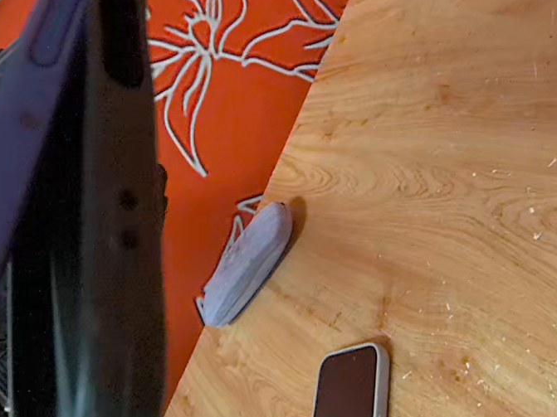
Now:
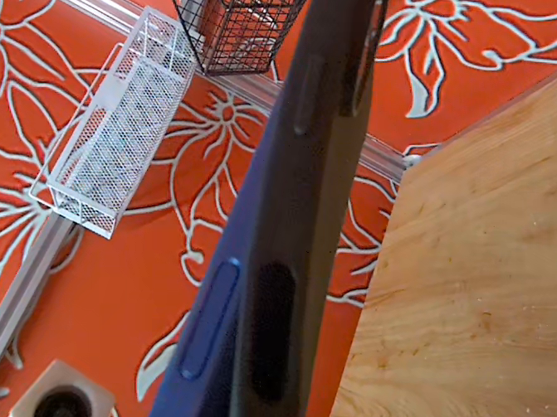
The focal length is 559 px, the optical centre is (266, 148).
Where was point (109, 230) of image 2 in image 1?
out of view
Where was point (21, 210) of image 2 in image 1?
out of view
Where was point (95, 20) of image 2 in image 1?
out of view
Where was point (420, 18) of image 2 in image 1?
out of view
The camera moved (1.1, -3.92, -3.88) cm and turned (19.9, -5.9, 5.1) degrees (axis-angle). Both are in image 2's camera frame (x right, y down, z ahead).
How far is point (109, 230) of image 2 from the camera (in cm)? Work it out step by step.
Match in image 1: out of view, so can't triangulate
Estimated depth: about 75.6 cm
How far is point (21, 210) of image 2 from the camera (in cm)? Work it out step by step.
Match in image 1: out of view, so can't triangulate
Estimated depth: about 74.9 cm
